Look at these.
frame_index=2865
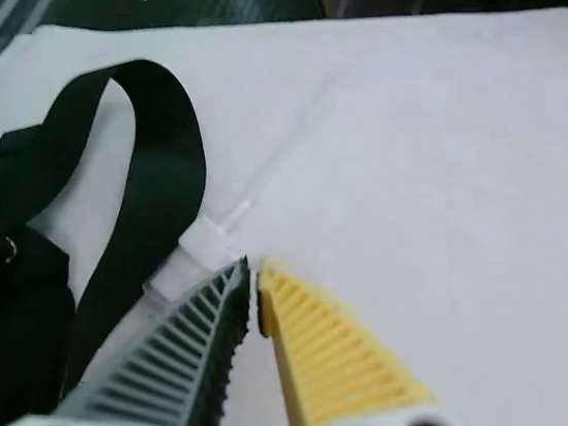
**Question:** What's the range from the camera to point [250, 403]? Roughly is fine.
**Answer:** 7 inches

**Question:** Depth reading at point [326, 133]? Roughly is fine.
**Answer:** 9 inches

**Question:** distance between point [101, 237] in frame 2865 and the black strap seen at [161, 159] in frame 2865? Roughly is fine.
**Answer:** 2 inches

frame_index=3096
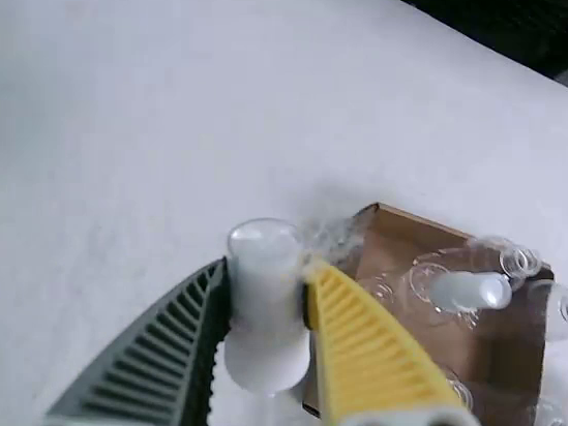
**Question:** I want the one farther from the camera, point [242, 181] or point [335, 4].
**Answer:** Point [335, 4]

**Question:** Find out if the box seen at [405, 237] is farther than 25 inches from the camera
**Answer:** No

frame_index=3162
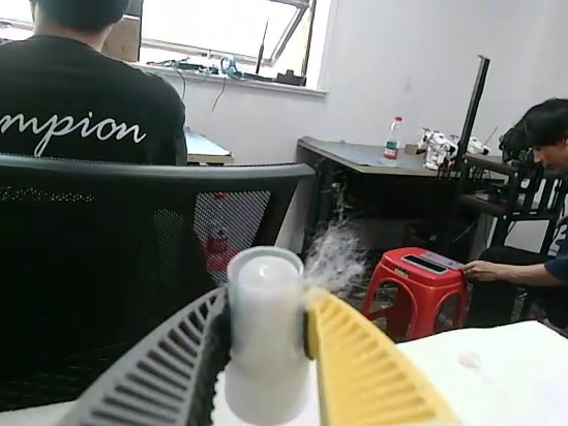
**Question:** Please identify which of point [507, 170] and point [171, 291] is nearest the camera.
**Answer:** Point [171, 291]

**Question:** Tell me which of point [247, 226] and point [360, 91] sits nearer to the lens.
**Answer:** Point [247, 226]

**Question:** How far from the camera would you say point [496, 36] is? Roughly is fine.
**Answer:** 96 inches

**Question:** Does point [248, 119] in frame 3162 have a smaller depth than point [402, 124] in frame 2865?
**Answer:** No

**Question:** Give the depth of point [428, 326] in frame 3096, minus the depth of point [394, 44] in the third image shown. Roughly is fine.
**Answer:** -74 inches

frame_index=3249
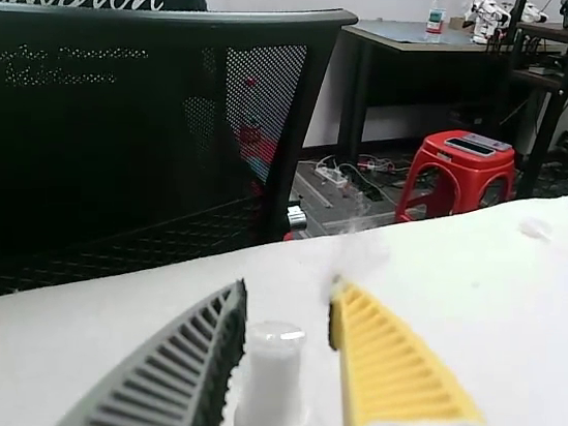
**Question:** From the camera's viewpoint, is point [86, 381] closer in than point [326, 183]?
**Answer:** Yes

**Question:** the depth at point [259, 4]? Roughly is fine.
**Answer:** 74 inches

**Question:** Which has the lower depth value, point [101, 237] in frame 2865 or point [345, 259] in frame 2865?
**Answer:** Point [345, 259] in frame 2865

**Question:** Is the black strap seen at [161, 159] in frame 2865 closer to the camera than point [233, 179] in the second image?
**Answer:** Yes

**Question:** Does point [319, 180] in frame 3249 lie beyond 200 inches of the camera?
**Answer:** No

